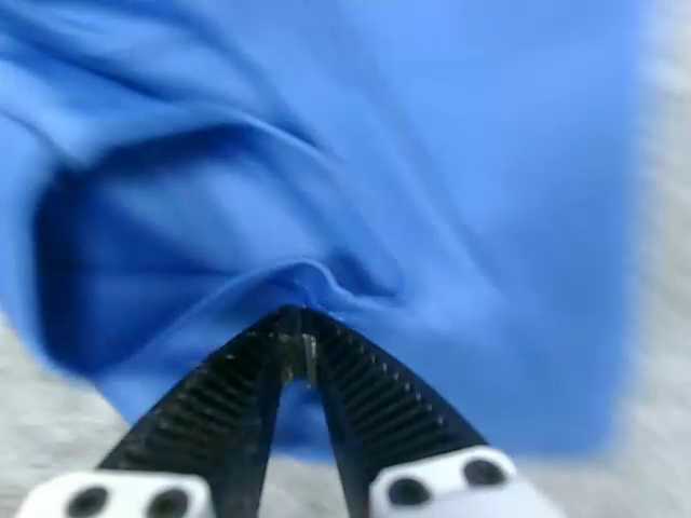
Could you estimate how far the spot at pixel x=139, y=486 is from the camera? Around 73 millimeters.
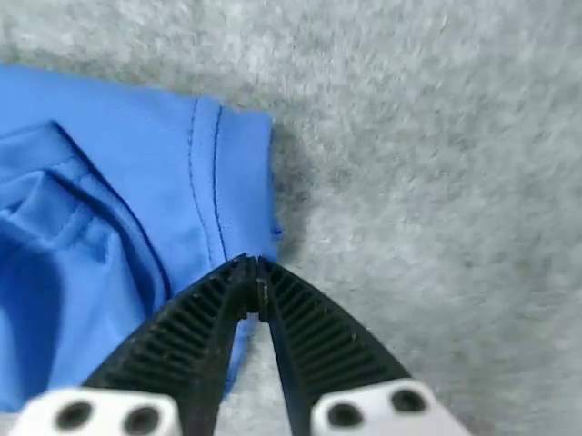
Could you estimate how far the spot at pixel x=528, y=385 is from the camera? Around 173 millimeters.
